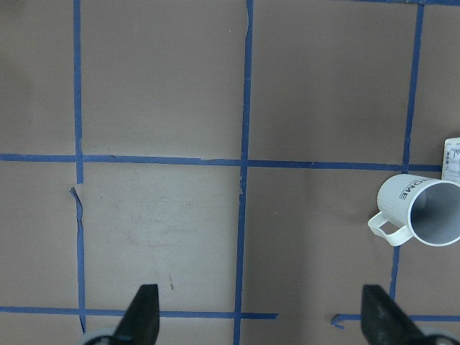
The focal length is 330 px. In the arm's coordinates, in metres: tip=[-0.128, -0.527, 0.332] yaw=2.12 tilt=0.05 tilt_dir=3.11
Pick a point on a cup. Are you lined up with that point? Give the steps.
Cup: pixel (422, 205)
Going straight down, the gripper lands at: (235, 196)
Error right in the picture ~ 0.280 m
Error up in the picture ~ -0.019 m
Picture right, in the arm's axes = (cos(yaw), sin(yaw)) = (cos(2.12), sin(2.12)) = (-0.522, 0.853)
Picture up, in the arm's axes = (-sin(yaw), cos(yaw)) = (-0.853, -0.522)
Move = error right * picture right + error up * picture up = 0.280 * (-0.522, 0.853) + (-0.019) * (-0.853, -0.522) = (-0.130, 0.249) m
Goal = tip + move = (-0.128, -0.527) + (-0.130, 0.249) = (-0.258, -0.278) m
Length of the move = sqrt((-0.130)**2 + 0.249**2) = 0.281 m
Lined up (within 0.02 m)? 0.281 >= 0.02, so no
